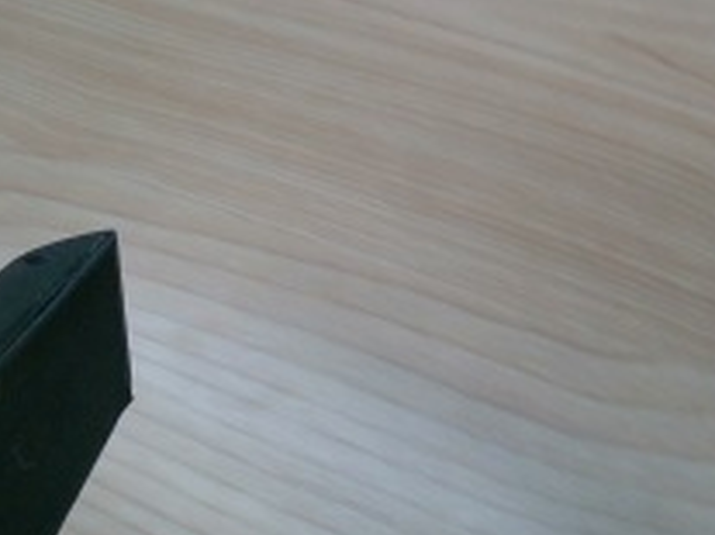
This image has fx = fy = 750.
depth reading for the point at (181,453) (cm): 16.5
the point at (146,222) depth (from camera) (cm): 19.9
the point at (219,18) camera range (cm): 24.2
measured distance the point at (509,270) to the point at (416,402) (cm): 3.9
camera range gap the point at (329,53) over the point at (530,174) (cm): 3.4
